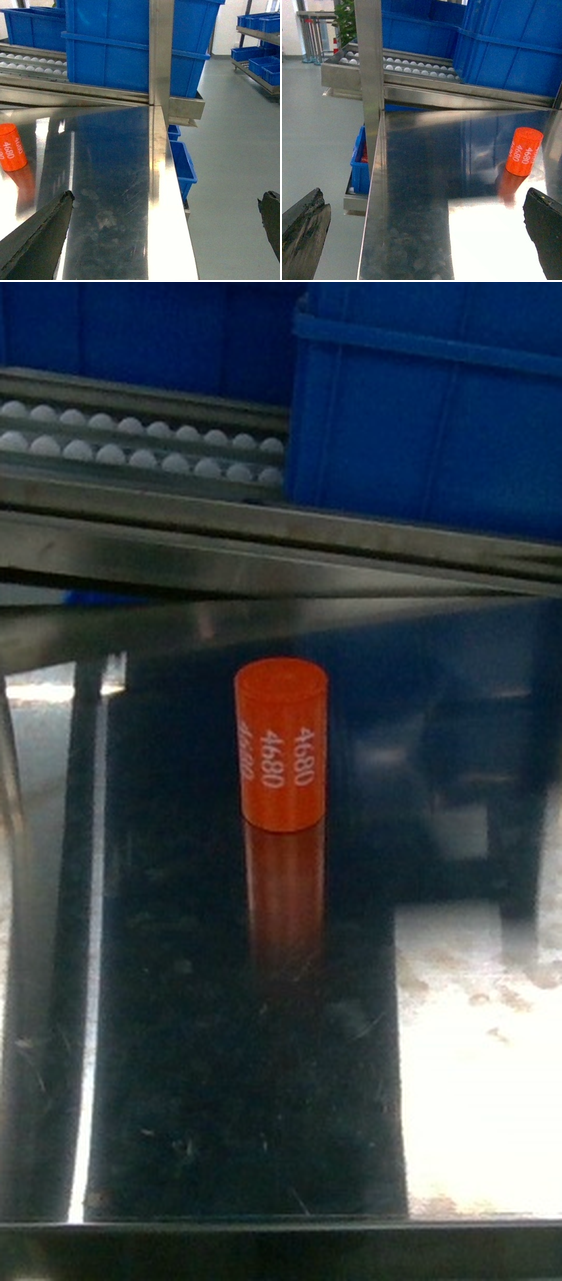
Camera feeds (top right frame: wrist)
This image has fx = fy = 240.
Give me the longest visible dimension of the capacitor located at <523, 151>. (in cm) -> Roughly 9.6 cm.
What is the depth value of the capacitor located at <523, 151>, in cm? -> It's 42.7 cm away.
